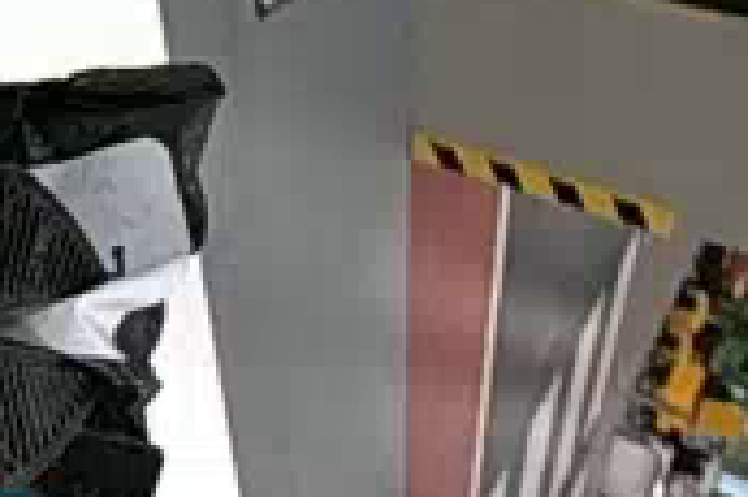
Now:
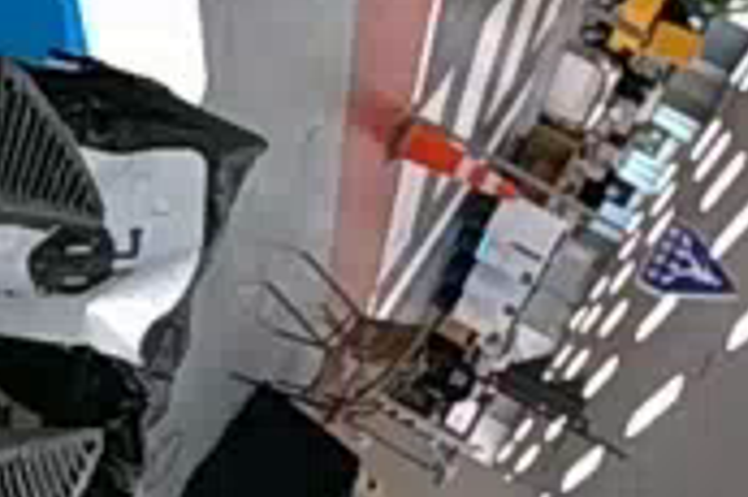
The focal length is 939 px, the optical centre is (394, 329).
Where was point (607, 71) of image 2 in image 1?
[659, 451]
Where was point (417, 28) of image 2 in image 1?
[466, 434]
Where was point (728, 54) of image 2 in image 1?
out of view
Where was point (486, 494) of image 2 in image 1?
out of view
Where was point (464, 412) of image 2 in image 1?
out of view
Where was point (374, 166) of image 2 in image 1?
out of view
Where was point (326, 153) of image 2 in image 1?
out of view
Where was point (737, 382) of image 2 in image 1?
out of view
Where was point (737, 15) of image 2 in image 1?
out of view
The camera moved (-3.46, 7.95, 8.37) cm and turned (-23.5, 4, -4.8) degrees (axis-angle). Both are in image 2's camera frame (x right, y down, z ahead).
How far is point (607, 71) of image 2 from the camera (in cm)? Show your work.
In image 1: (659, 451)
Lens distortion: small
Corrected for the turn = (659, 451) rotated by (23.5, -4, 4.8) degrees = (600, 79)
Disparity in y = 79 − 71 = 8 px, too small to triangulate
Estimated depth ≈ 904.3 cm
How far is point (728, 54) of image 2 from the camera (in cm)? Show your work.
In image 1: out of view, so can't triangulate
Estimated depth ≈ 955.2 cm
